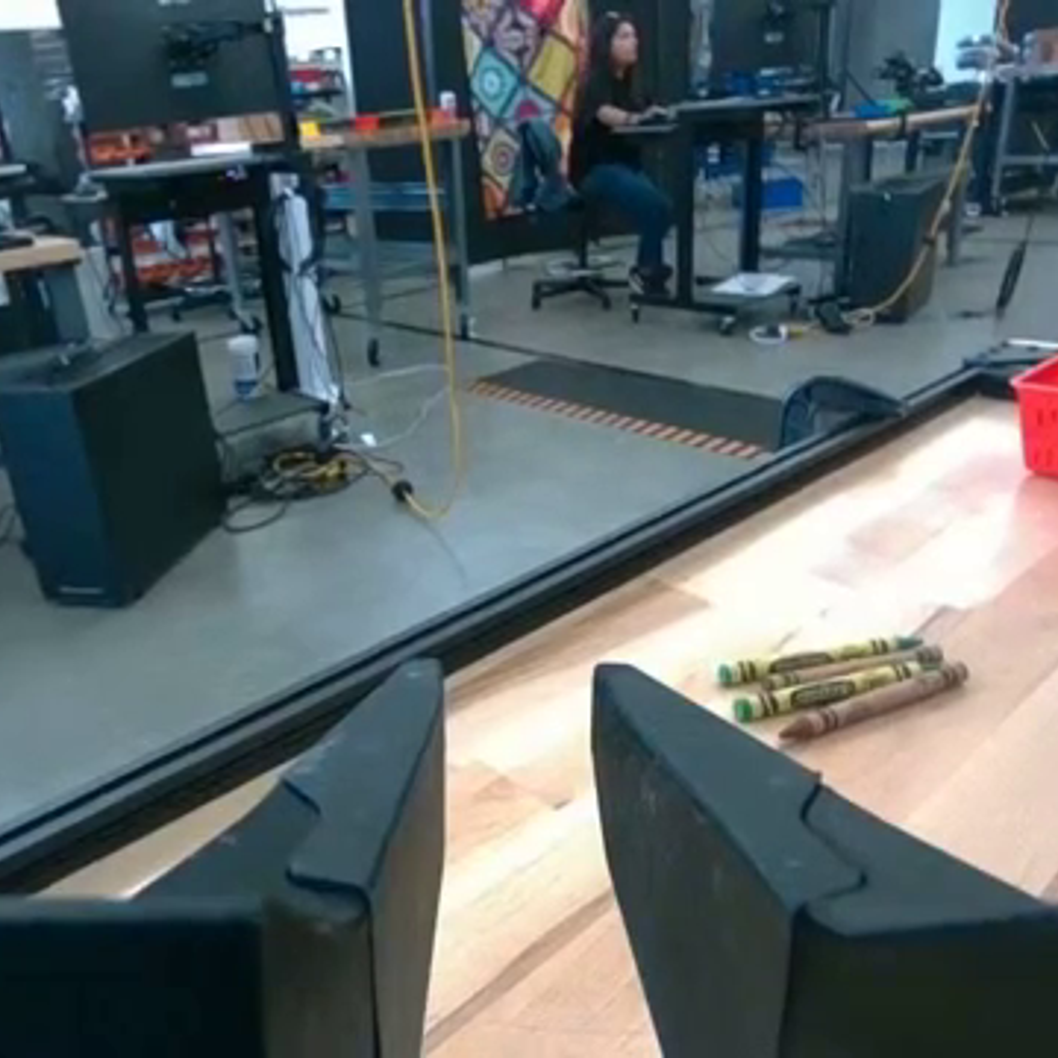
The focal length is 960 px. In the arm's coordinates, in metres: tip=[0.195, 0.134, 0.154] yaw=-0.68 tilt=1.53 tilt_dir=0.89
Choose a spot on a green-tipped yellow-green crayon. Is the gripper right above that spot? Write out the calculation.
Green-tipped yellow-green crayon: at (750, 671)
Going straight down, the gripper lands: below the image
Gap right in the image ~ 0.110 m
Gap up in the image ~ 0.251 m
Image right, in the arm's axes = (cos(yaw), sin(yaw)) = (cos(-0.68), sin(-0.68)) = (0.778, -0.629)
Image up, in the arm's axes = (-sin(yaw), cos(yaw)) = (0.629, 0.778)
Move = gap right * image right + gap up * image up = 0.110 * (0.778, -0.629) + 0.251 * (0.629, 0.778) = (0.243, 0.126) m
Goal = tip + move = (0.195, 0.134) + (0.243, 0.126) = (0.438, 0.260) m
Length of the move = sqrt(0.243**2 + 0.126**2) = 0.274 m
Lined up (within 0.02 m)? 0.274 >= 0.02, so no
